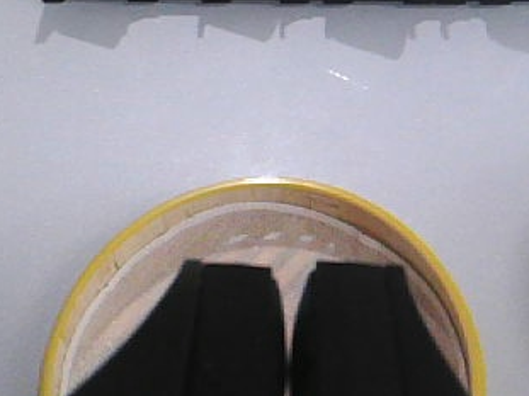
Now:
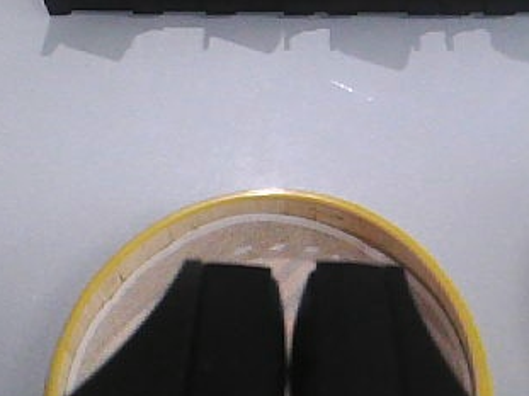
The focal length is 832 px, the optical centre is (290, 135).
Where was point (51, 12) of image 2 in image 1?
[45, 0]
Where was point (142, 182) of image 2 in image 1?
[136, 171]
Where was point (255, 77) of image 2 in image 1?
[251, 65]
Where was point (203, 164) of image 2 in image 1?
[198, 152]
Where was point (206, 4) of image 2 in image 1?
out of view
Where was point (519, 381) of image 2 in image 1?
[514, 369]
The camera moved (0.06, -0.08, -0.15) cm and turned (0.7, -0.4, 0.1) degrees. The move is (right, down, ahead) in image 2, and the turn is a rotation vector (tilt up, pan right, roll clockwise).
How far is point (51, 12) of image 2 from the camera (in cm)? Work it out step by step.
In image 1: (45, 0)
Lens distortion: small
With the camera's turn undone = (45, 0) rotated by (-0.7, 0.4, -0.1) degrees = (52, 11)
Disparity in x = 52 − 51 = 1 px, too small to triangulate
Depth by eye ≈ 65.6 cm
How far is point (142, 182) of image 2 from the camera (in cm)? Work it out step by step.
In image 1: (136, 171)
Lens distortion: small
With the camera's turn undone = (136, 171) rotated by (-0.7, 0.4, -0.1) degrees = (142, 181)
Disparity in y = 181 − 182 = -1 px, too small to triangulate
Depth by eye ≈ 56.4 cm
